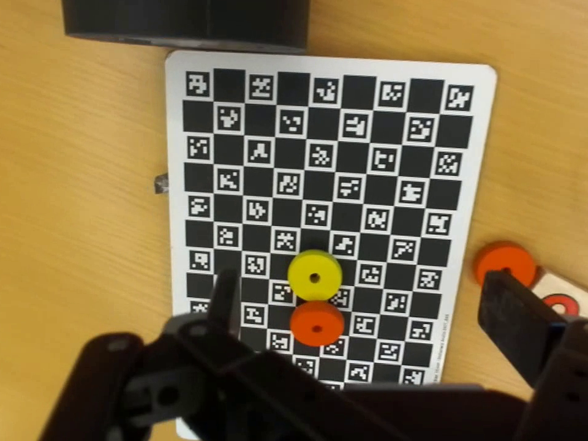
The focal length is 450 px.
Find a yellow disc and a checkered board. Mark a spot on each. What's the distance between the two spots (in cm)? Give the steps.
Yellow disc: pixel (315, 268), depth ≈ 30.0 cm
Checkered board: pixel (326, 146), depth ≈ 28.4 cm
Difference across the image ≈ 7.9 cm
Depth difference = 30.0 - 28.4 = 1.6 cm
Total distance = √(difference across the image² + depth difference²) = √(7.9² + 1.6²) = 8.1 cm
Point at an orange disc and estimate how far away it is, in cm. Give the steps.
Location: (317, 319)
Edges: (290, 323), (343, 323)
Size in the image = 343 - 290 = 53 px
Physical size ≈ 3.6 cm
Distance = focal length × physical size / size in the image = 450 × 3.6 / 53 = 30.6 cm
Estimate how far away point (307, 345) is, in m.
0.317
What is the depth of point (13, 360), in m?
0.402
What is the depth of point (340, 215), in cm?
29.7
